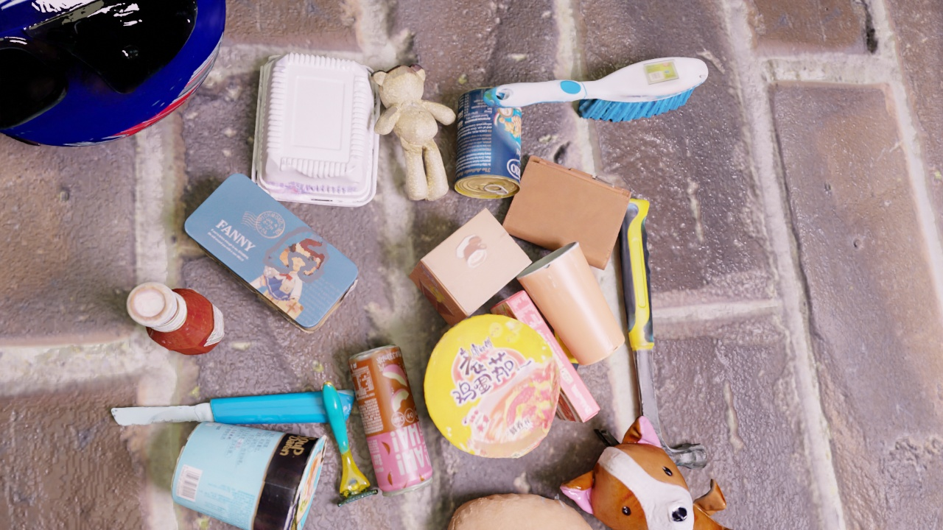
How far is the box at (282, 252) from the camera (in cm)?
70.9
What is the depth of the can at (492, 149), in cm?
77.9
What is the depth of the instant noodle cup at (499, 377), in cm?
70.5
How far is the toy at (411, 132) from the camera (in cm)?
76.9
